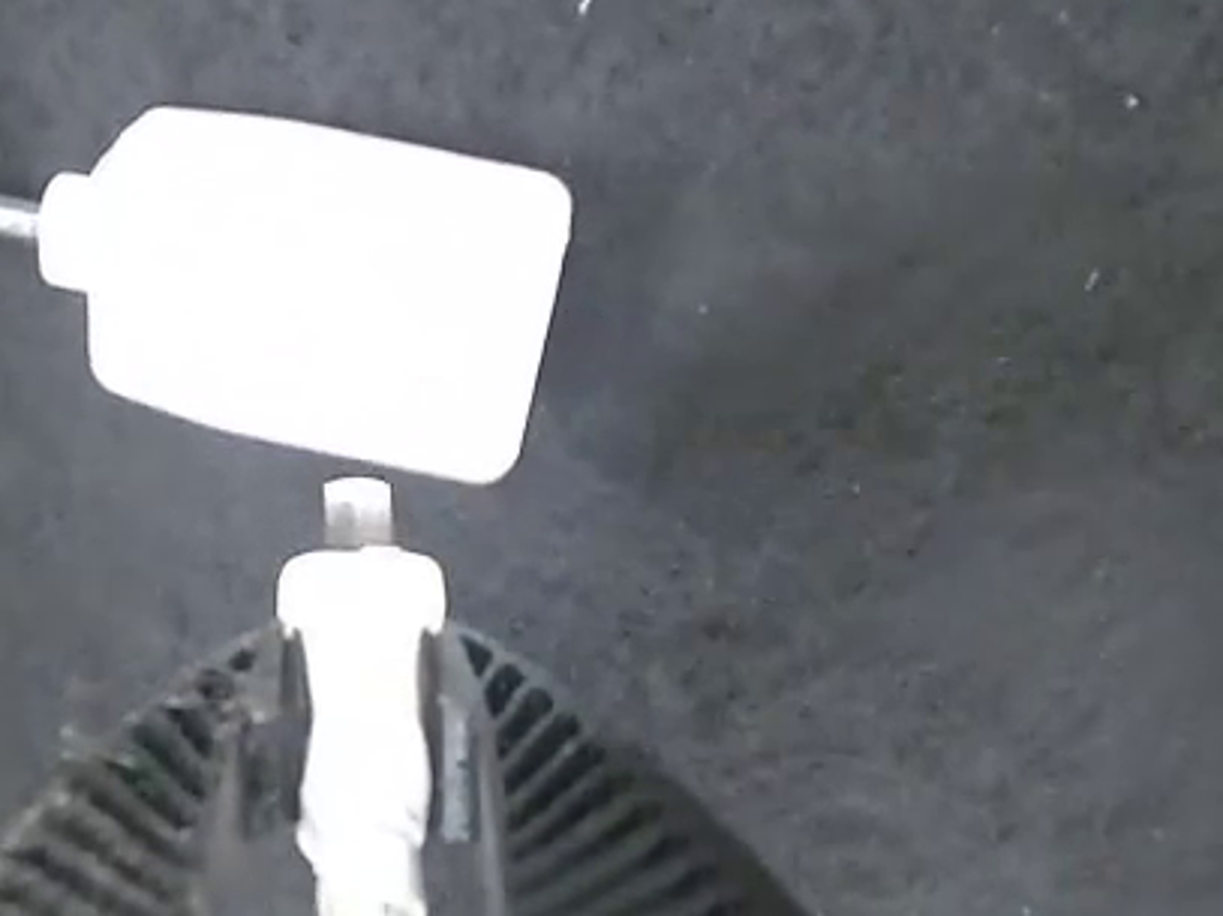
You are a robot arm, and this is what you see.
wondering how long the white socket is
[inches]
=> I'd put the white socket at 2.3 inches.
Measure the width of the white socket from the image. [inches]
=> 1.4 inches
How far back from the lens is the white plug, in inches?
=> I'd say 4.9 inches.
